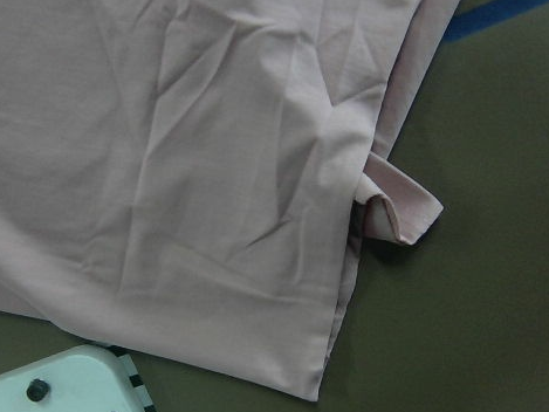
Pixel 492,164 sits 262 mm from the camera.
The distance between the lens and pixel 131,296 is 272 mm.
The distance from the camera to pixel 231,7 comes out to 255 mm.
The scene depth at pixel 189,59 is 259 mm.
The actual distance between pixel 492,164 and pixel 255,87 is close to 117 mm.
Between pixel 75,217 and pixel 231,7, the distance is 127 mm.
The distance from the camera to pixel 67,178 is 268 mm.
The camera sees pixel 75,217 at a depth of 269 mm.
